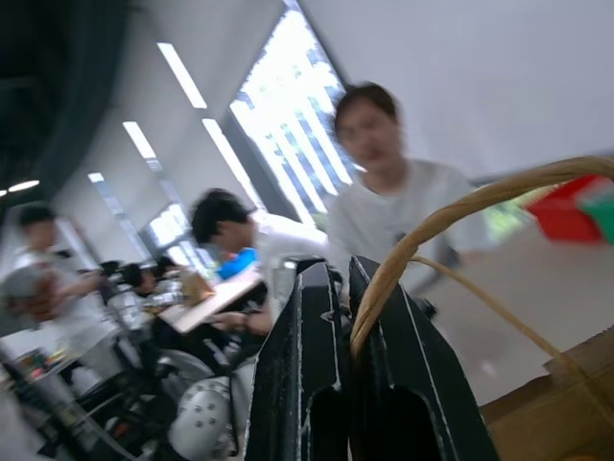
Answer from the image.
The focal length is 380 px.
**Is it the spot at (x=223, y=233) or the spot at (x=316, y=284) that's farther from the camera?**
the spot at (x=223, y=233)

**Tell me how much more distant the spot at (x=348, y=107) is than the spot at (x=362, y=293).**
around 790mm

**Which is nearer to the camera, would you say: the spot at (x=232, y=216) or the spot at (x=411, y=193)?**
the spot at (x=411, y=193)

